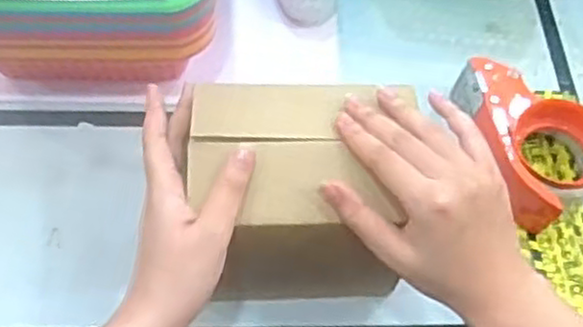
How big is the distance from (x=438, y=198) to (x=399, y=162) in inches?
1.29

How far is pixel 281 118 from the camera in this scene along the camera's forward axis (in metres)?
0.458

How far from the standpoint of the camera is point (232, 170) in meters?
0.423

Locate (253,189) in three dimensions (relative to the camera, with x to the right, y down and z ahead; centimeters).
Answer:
(-2.3, 1.5, 43.6)

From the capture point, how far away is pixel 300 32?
0.674 meters

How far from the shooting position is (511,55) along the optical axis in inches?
26.61

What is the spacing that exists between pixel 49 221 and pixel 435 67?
1.197 feet

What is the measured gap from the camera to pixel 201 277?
40.7cm

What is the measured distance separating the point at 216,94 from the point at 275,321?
0.198 metres

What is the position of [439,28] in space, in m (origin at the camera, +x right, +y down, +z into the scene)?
(0.145, -0.133, 0.693)

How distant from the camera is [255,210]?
435mm

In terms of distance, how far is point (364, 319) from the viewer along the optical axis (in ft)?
1.866

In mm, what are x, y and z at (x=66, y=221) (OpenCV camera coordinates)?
(-180, 46, 579)

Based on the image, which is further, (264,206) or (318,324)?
(318,324)

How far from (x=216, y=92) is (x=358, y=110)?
0.092 meters

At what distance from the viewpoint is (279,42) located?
0.667 metres

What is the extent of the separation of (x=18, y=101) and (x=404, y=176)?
0.385m

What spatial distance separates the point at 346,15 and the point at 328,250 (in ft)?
0.820

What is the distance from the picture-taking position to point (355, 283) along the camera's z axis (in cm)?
56.3
